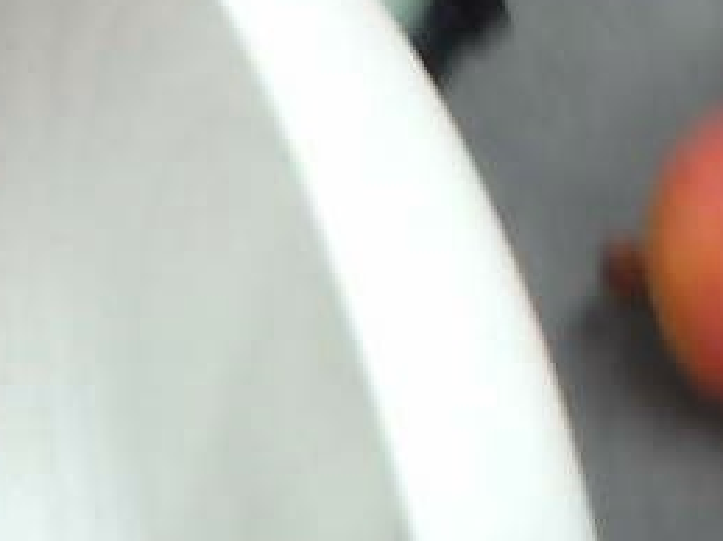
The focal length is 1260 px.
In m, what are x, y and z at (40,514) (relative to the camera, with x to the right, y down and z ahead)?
(-0.058, 0.045, 0.243)

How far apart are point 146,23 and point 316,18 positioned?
9.2 centimetres

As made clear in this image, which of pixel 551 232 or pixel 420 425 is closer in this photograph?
pixel 420 425

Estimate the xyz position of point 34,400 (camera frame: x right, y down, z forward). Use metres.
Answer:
(-0.058, 0.024, 0.241)

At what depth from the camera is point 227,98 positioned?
6.94 inches

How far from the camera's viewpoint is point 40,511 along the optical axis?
0.24 m

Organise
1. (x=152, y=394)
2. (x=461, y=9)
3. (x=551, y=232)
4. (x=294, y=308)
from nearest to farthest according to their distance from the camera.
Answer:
(x=294, y=308) → (x=152, y=394) → (x=551, y=232) → (x=461, y=9)

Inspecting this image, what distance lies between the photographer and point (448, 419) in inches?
3.30

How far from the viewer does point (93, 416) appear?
0.763 ft

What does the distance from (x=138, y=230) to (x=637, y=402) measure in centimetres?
17.5

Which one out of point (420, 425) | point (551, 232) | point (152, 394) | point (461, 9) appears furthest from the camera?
point (461, 9)

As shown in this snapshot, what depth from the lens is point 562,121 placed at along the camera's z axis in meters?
0.41

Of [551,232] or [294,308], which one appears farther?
[551,232]

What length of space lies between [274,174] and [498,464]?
0.304 feet

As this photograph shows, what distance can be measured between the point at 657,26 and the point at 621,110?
0.04 meters

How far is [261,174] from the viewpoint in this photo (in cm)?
17.4

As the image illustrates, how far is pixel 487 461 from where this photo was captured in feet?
0.28

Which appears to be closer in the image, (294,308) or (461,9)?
(294,308)

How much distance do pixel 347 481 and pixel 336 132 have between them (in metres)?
0.09

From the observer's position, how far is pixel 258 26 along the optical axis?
9.4cm

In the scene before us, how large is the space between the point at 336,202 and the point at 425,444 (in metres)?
0.02

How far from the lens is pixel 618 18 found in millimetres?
436

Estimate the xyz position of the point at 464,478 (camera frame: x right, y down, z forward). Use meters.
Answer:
(0.007, 0.014, 0.083)
